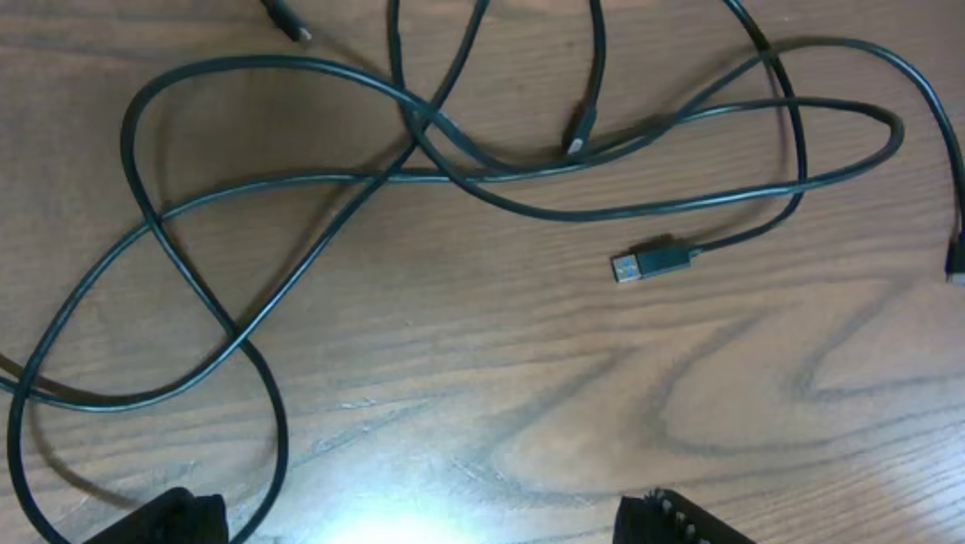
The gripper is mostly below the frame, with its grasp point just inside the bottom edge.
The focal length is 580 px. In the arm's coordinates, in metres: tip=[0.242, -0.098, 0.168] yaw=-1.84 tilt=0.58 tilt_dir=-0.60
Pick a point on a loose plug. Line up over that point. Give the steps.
Loose plug: at (650, 263)
Going straight down, the gripper lands at: (342, 424)
Gap right in the image ~ 0.157 m
Gap up in the image ~ 0.082 m
Image right, in the arm's axes = (cos(yaw), sin(yaw)) = (cos(-1.84), sin(-1.84)) = (-0.266, -0.964)
Image up, in the arm's axes = (-sin(yaw), cos(yaw)) = (0.964, -0.266)
Move = gap right * image right + gap up * image up = 0.157 * (-0.266, -0.964) + 0.082 * (0.964, -0.266) = (0.037, -0.173) m
New position = tip + move = (0.242, -0.098) + (0.037, -0.173) = (0.279, -0.271) m
Length of the move = sqrt(0.037**2 + (-0.173)**2) = 0.177 m
Already lined up (within 0.02 m)? 0.177 >= 0.02, so no
